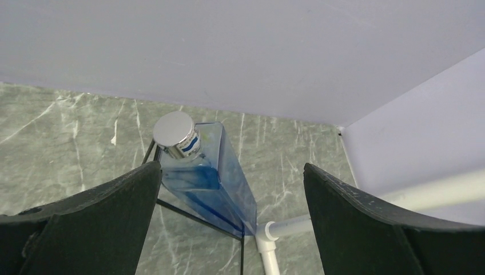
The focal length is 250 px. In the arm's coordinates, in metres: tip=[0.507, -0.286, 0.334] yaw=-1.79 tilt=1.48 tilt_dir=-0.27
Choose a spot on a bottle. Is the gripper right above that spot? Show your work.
Bottle: pixel (202, 175)
Where the gripper would land: (139, 244)
Gap right in the image ≈ 0.008 m
Gap up in the image ≈ 0.026 m
Image right, in the arm's axes = (cos(yaw), sin(yaw)) = (cos(-1.79), sin(-1.79)) = (-0.217, -0.976)
Image up, in the arm's axes = (-sin(yaw), cos(yaw)) = (0.976, -0.217)
Move = gap right × image right + gap up × image up = 0.008 × (-0.217, -0.976) + 0.026 × (0.976, -0.217) = (0.024, -0.013) m
Goal = tip + move = (0.507, -0.286) + (0.024, -0.013) = (0.531, -0.299) m
Distance to move = √(0.024² + (-0.013)²) = 0.027 m
Lined up (within 0.02 m)? 0.027 ≥ 0.02, so no
